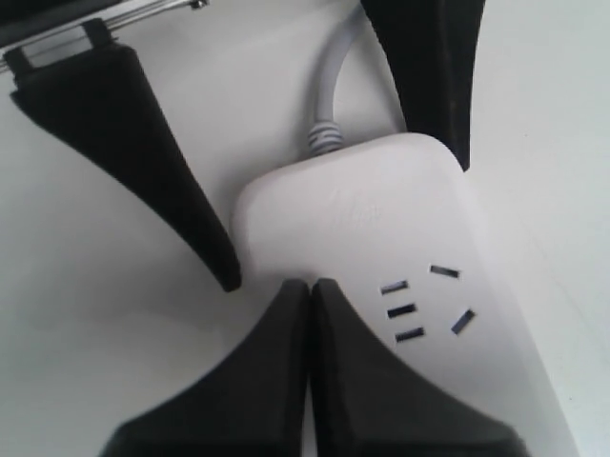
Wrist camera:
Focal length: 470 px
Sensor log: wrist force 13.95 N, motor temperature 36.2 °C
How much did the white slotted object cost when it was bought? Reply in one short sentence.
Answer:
I can't tell its price from a photo.
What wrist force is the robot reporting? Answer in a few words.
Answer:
13.95 N
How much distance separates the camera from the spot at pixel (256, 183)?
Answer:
Approximately 12.7cm.
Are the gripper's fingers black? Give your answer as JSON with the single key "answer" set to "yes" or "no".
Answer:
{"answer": "yes"}
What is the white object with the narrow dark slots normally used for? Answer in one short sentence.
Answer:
It looks like a power strip, which is used to supply electricity to plugged-in devices.
